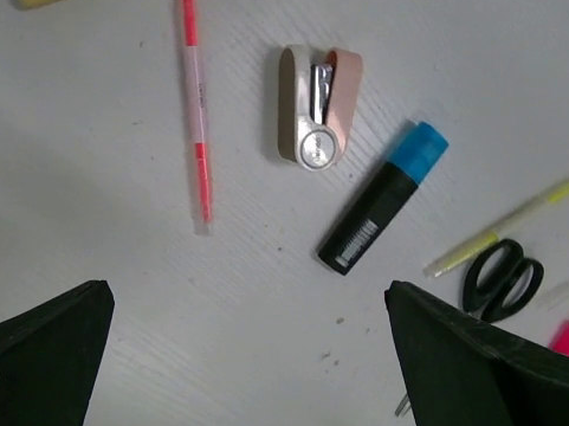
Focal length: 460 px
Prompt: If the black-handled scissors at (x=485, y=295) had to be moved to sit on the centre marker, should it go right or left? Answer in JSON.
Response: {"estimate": "left"}

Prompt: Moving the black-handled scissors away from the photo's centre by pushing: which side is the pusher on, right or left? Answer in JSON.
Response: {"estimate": "left"}

